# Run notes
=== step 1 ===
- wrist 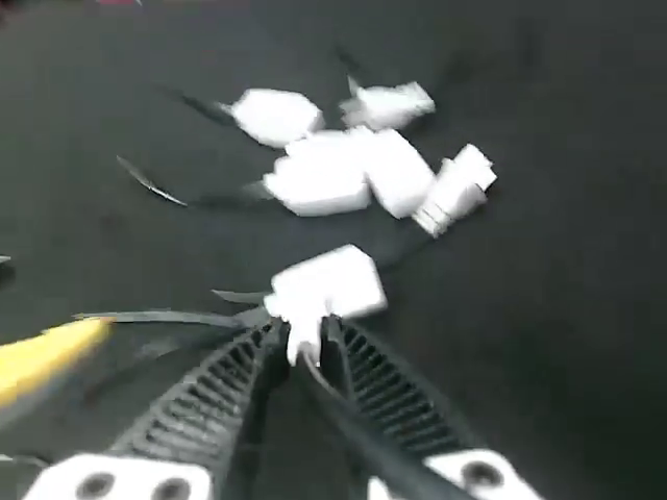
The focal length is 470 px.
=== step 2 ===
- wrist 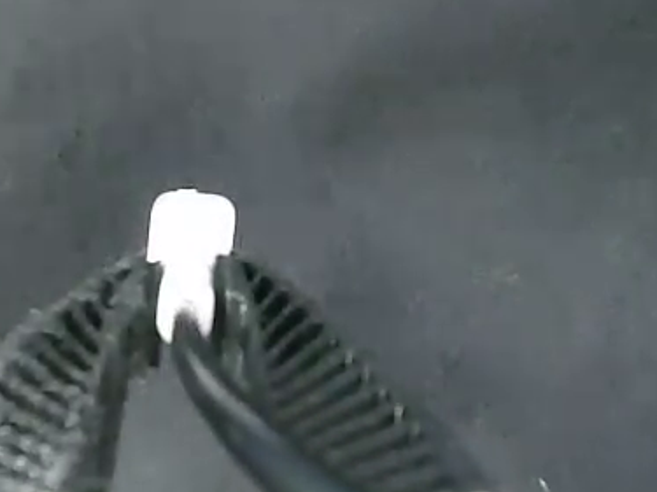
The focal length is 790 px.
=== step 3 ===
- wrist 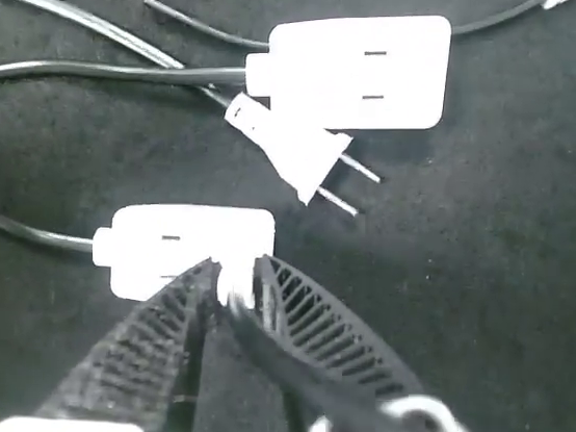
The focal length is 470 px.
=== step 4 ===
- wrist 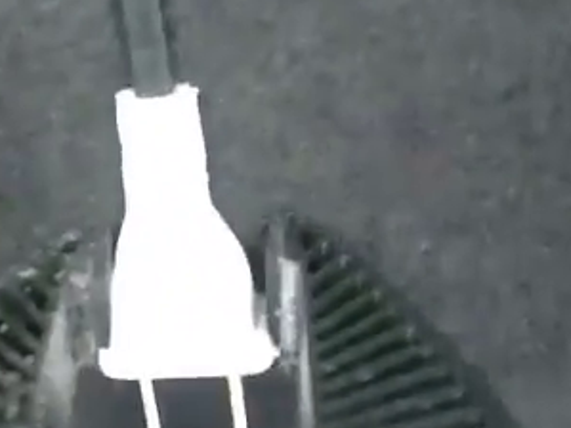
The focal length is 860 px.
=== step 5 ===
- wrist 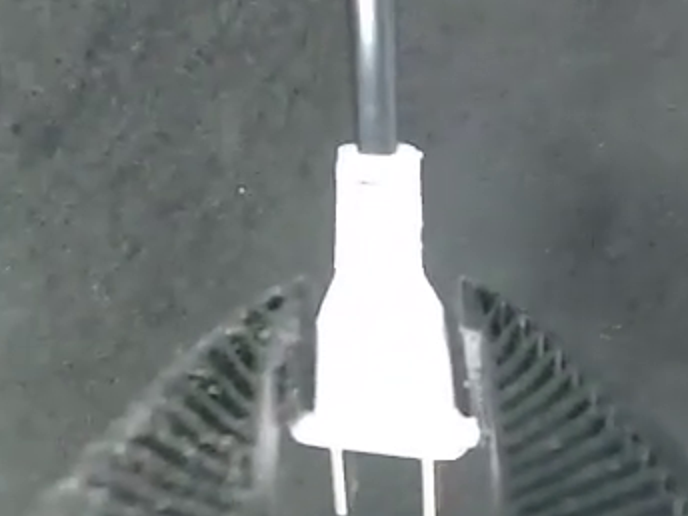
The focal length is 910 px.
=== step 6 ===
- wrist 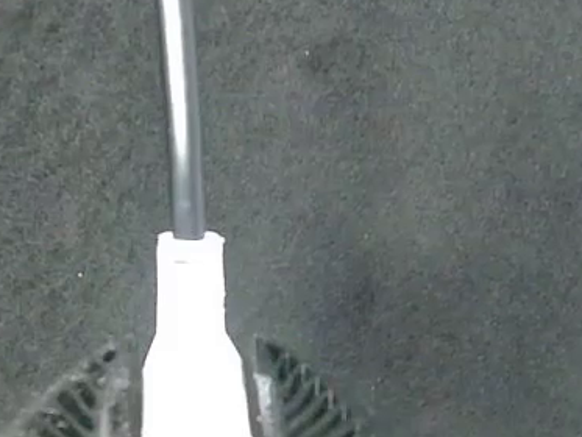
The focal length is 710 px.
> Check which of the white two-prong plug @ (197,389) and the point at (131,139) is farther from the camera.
The point at (131,139).
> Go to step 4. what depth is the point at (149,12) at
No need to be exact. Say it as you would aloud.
Ten centimetres.
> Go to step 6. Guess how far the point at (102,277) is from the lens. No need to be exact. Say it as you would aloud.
Nineteen centimetres.
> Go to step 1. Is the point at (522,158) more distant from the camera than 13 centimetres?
Yes.
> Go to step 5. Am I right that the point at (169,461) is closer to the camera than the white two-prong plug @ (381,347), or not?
Yes.
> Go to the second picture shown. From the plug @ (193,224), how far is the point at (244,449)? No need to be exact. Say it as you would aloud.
Five centimetres.
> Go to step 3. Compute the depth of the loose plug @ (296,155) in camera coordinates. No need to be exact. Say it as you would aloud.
Fifteen centimetres.
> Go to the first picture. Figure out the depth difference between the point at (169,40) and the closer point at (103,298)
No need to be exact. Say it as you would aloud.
Twelve centimetres.
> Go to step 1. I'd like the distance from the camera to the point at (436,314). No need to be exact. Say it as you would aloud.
Twenty-four centimetres.
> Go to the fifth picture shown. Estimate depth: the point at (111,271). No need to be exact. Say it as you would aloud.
Twenty centimetres.
